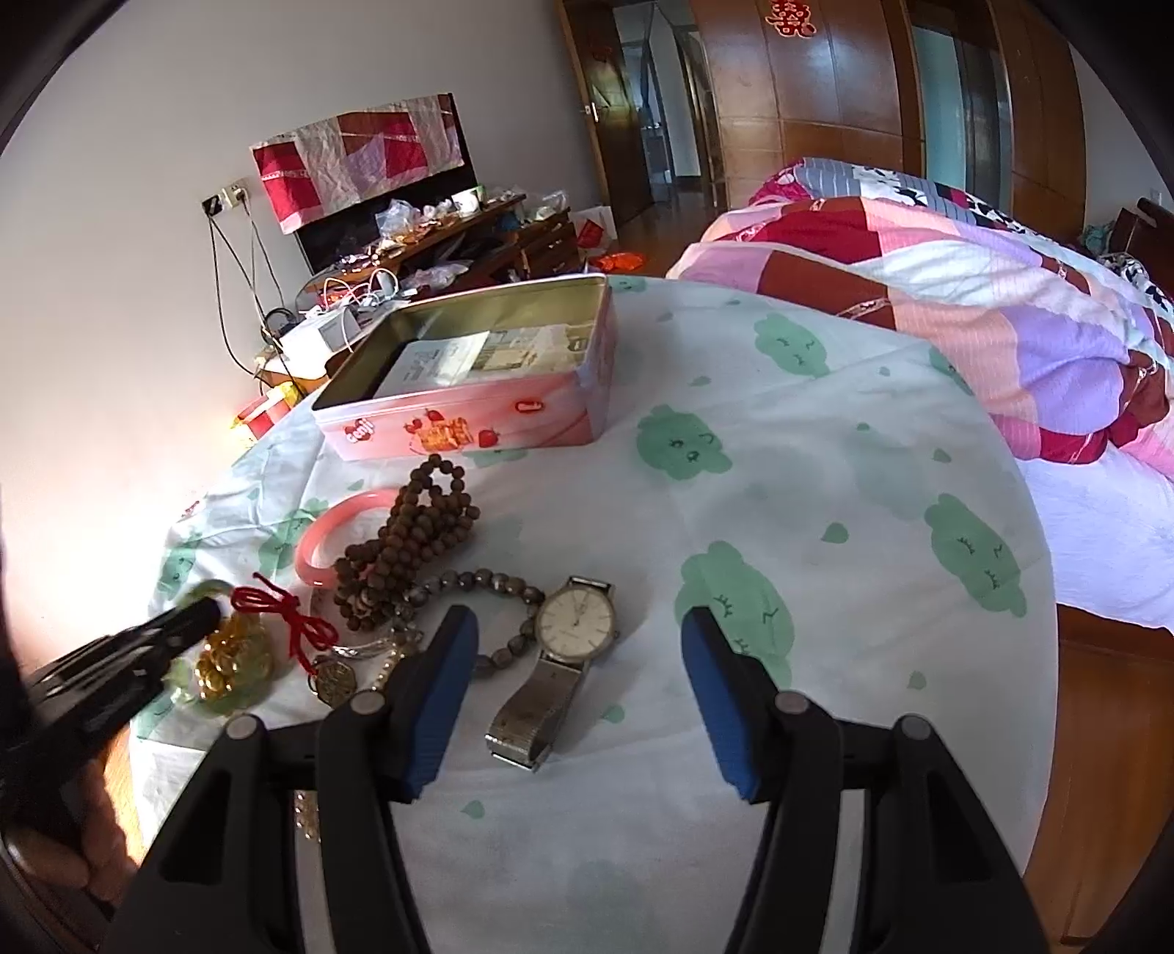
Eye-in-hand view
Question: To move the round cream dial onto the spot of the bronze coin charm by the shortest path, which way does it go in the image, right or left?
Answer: left

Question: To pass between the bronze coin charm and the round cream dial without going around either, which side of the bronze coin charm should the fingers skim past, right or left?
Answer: right

